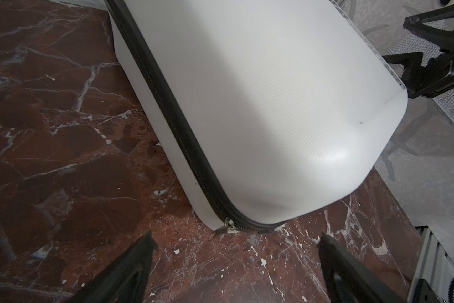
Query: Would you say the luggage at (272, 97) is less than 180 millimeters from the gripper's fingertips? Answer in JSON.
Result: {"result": true}
